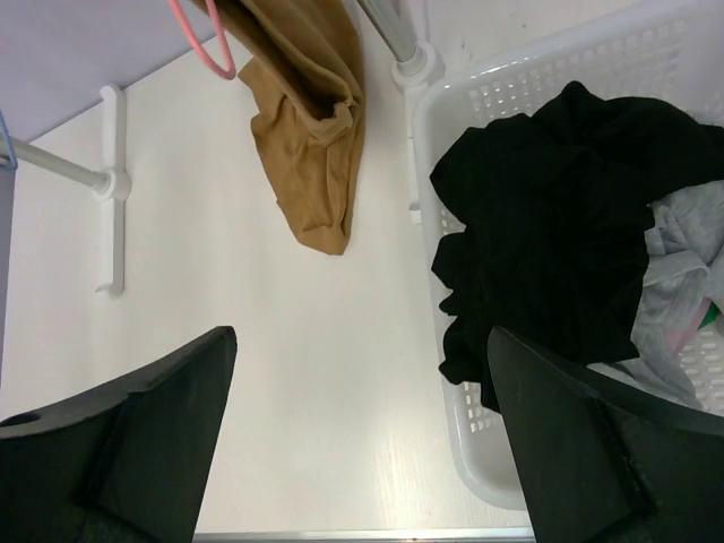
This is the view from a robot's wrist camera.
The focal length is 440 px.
Depth reading at the surface at (672, 373) (metres)? Digits only.
=> 0.304
Depth reading at the surface at (172, 100) (metres)? Digits only.
=> 0.701
Depth reading at the surface at (333, 391) (metres)? Digits only.
=> 0.494
Depth reading at the surface at (454, 231) (metres)? Digits only.
=> 0.371
Depth reading at the surface at (263, 141) (metres)? Digits only.
=> 0.595
Depth reading at the surface at (68, 74) (metres)? Digits only.
=> 0.718
What's the z-distance of the surface at (427, 373) from the camera (metres)? Digits only.
=> 0.453
How far would I have to move to get from the surface at (672, 373) to the surface at (172, 100) in a straight line (metres)? Digits only.
=> 0.743
